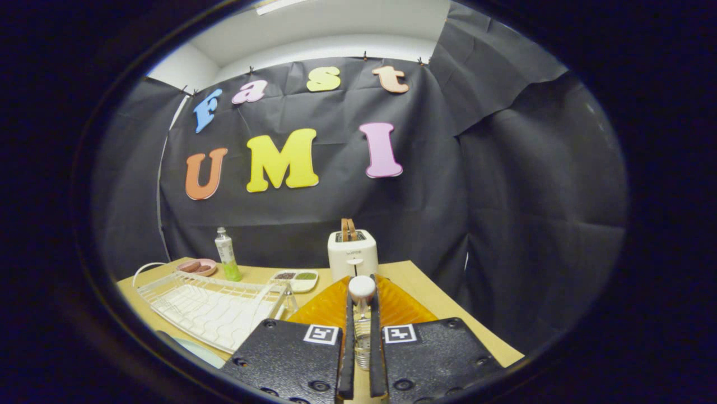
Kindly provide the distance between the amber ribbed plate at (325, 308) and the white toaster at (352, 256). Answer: Approximately 30.0 centimetres.
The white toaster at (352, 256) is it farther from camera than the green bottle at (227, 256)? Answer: No.
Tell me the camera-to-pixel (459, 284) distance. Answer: Approximately 78.0 centimetres.
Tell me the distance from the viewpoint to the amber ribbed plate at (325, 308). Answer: Approximately 9.1 centimetres.
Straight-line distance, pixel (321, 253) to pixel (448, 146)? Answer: Approximately 83.4 centimetres.
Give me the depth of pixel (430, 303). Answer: Approximately 33.3 centimetres.
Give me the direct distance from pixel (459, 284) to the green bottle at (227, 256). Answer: Approximately 106.3 centimetres.
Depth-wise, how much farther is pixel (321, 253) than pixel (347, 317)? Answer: Approximately 64.9 centimetres.
